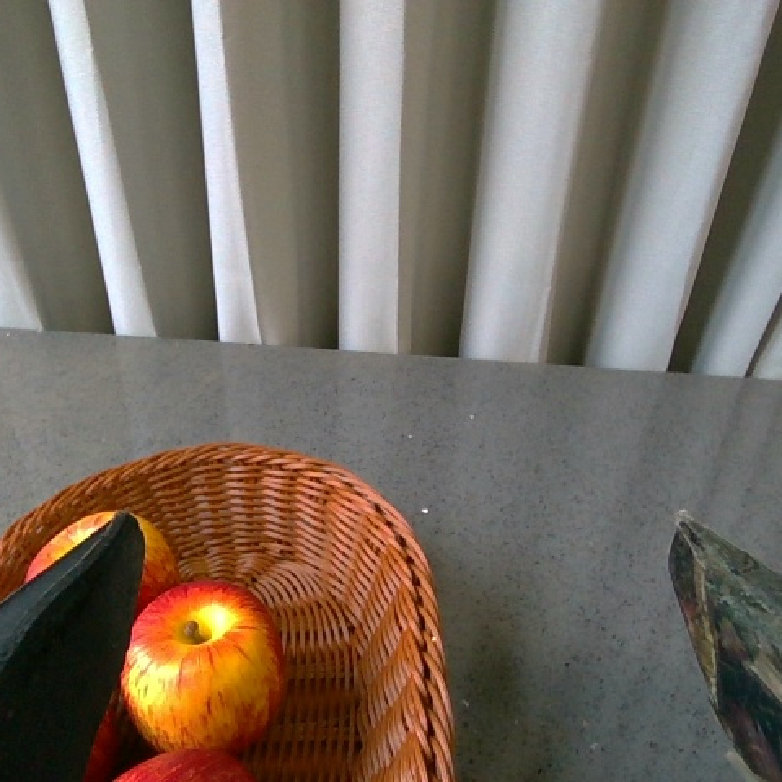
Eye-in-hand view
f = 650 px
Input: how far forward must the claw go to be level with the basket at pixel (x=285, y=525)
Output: 0.236 metres
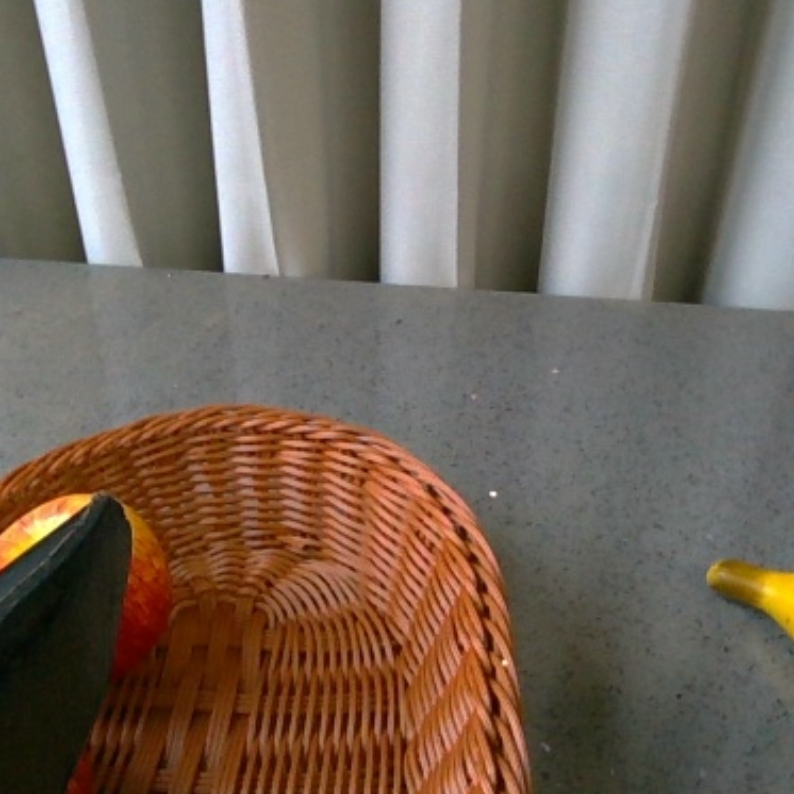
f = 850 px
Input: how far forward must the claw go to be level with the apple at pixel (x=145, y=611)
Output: 0.151 metres
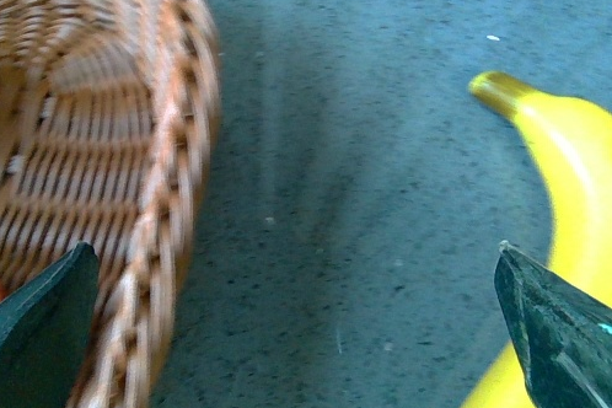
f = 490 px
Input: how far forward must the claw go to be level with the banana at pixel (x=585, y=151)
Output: 0.101 metres
